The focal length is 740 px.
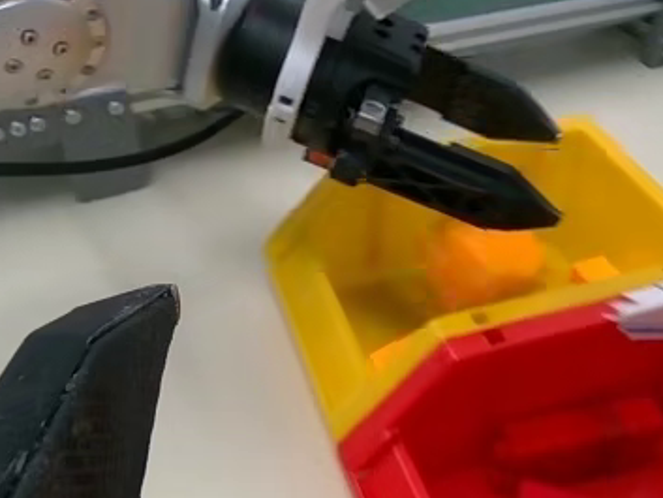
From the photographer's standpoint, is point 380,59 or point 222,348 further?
point 222,348

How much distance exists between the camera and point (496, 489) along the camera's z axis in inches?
11.22

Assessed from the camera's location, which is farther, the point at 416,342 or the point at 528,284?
the point at 528,284

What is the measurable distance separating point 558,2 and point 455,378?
0.361 meters

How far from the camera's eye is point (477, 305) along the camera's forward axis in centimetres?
34.3

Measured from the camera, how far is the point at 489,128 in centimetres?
32.4

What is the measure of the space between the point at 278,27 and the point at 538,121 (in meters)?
0.125

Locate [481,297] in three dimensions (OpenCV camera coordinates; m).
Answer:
(0.069, 0.023, 0.341)

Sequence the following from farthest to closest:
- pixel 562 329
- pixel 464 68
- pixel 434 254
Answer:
pixel 434 254 → pixel 464 68 → pixel 562 329

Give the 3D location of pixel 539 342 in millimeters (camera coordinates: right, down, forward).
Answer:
(73, 33, 256)

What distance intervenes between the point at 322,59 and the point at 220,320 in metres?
0.156

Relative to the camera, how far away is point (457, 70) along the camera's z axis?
309 millimetres

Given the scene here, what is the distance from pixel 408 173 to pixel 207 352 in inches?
5.56

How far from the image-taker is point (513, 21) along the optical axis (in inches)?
19.62

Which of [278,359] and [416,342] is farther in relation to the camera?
[278,359]

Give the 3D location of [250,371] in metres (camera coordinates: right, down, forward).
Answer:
(-0.037, 0.057, 0.347)

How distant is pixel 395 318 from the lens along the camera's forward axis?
1.203 ft

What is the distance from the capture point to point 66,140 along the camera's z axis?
16.06 inches

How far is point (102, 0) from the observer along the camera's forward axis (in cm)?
24.9

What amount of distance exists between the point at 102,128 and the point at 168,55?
15.3 cm

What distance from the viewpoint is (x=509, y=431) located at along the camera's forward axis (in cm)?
27.8

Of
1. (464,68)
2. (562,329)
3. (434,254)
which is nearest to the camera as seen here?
(562,329)

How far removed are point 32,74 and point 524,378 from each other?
202mm
